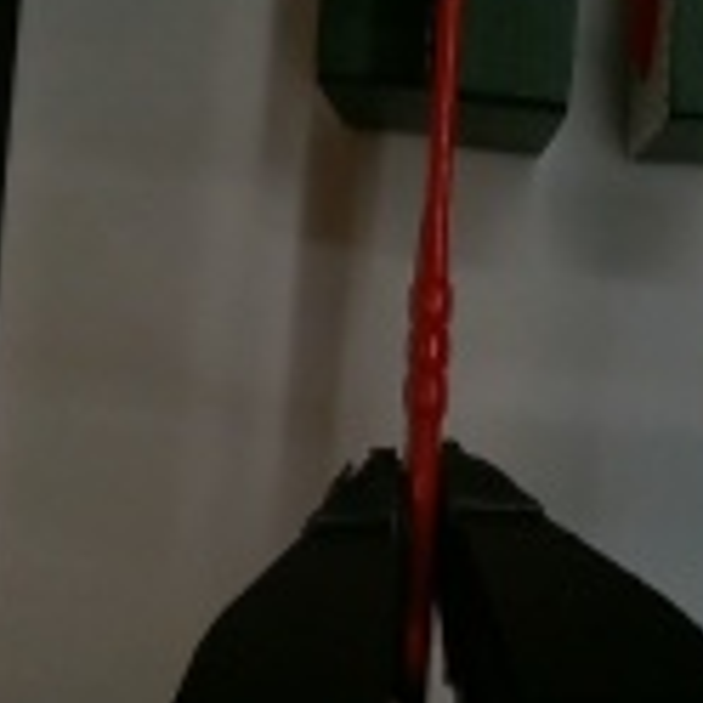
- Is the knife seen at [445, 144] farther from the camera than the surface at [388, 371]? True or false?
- False
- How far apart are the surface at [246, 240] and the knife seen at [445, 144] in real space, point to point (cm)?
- 9.0 centimetres
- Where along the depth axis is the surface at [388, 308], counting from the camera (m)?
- 0.202 metres
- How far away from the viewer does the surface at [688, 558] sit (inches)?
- 7.7 inches
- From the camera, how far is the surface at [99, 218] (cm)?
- 20.8 centimetres
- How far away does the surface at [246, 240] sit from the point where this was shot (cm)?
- 20.5 centimetres
